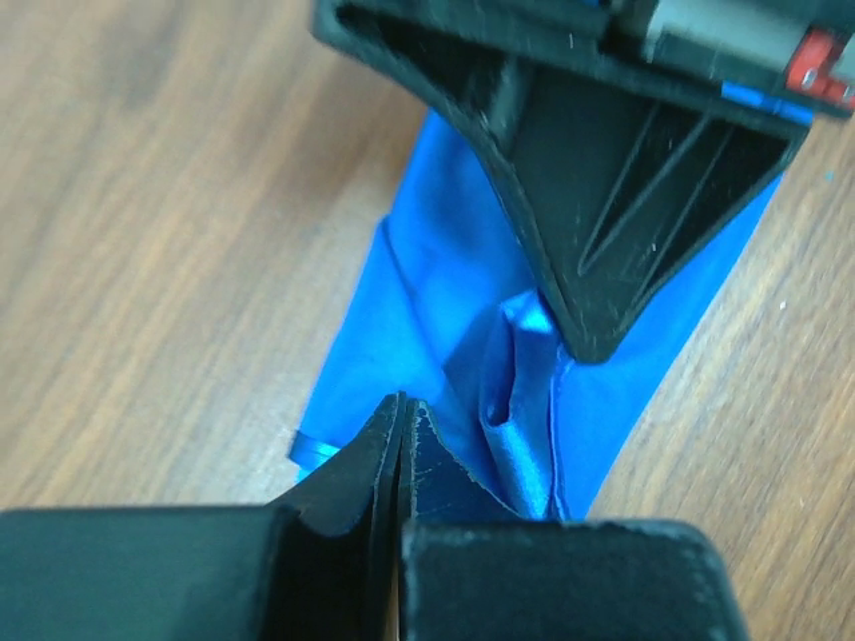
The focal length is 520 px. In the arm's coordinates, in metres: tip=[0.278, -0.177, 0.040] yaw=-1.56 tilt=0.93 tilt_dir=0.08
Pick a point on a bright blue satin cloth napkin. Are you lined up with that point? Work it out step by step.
Bright blue satin cloth napkin: at (446, 326)
Going straight down, the gripper lands at: (417, 404)
Error right in the picture ~ 0.010 m
Error up in the picture ~ 0.025 m
Picture right, in the arm's axes = (cos(yaw), sin(yaw)) = (cos(-1.56), sin(-1.56)) = (0.011, -1.000)
Picture up, in the arm's axes = (-sin(yaw), cos(yaw)) = (1.000, 0.011)
Move = error right * picture right + error up * picture up = 0.010 * (0.011, -1.000) + 0.025 * (1.000, 0.011) = (0.025, -0.010) m
New position = tip + move = (0.278, -0.177) + (0.025, -0.010) = (0.303, -0.187) m
Distance to move = sqrt(0.025**2 + (-0.010)**2) = 0.027 m
Lined up (within 0.02 m)? 0.027 >= 0.02, so no
